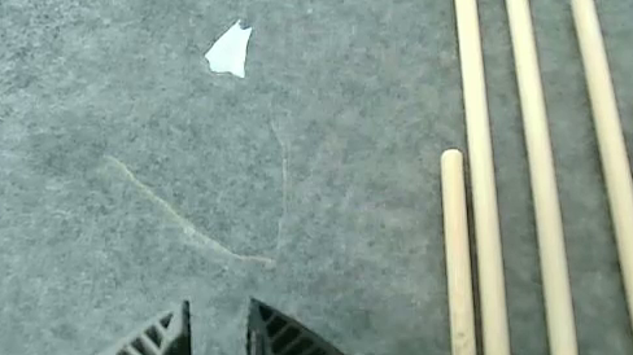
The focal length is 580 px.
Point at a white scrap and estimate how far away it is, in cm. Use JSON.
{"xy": [230, 51], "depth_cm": 17.8}
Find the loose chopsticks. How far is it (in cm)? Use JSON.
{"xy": [487, 236], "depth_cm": 15.5}
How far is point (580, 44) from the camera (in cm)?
17.2
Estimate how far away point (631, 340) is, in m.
0.151
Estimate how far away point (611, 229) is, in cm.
15.9
